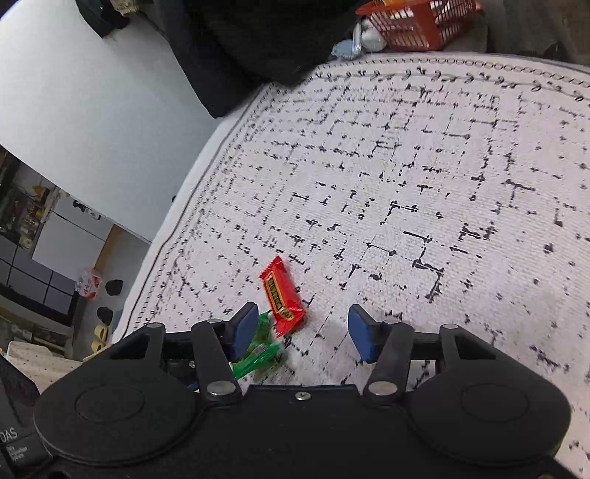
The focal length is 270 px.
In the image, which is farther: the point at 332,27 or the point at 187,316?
the point at 332,27

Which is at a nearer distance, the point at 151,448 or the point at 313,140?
the point at 151,448

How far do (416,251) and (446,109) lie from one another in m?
0.139

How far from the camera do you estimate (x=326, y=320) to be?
195 mm

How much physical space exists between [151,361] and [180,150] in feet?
4.591

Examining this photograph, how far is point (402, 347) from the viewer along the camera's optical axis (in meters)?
0.077

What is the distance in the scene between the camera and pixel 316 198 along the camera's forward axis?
25.2cm

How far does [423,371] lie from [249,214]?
0.782 feet

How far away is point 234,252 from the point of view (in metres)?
0.296

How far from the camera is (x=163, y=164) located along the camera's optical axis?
3.925 ft

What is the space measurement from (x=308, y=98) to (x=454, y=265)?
0.941 feet

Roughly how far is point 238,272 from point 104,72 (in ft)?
4.209

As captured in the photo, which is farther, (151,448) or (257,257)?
(257,257)

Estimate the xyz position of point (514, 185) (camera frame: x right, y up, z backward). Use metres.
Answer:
(0.144, 0.039, -0.144)

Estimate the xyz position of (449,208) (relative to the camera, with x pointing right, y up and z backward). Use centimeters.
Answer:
(10.1, 2.4, -17.2)

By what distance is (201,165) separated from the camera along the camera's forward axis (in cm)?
44.7

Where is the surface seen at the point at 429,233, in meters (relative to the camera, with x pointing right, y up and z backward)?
(0.086, 0.006, -0.175)

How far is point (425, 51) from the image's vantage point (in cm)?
27.0

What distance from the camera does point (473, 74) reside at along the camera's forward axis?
197mm

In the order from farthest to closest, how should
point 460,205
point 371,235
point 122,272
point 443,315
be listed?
point 122,272, point 371,235, point 460,205, point 443,315

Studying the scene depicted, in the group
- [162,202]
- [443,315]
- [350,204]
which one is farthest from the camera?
[162,202]

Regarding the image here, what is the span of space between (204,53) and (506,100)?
0.416 meters

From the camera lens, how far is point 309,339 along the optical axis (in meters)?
0.196
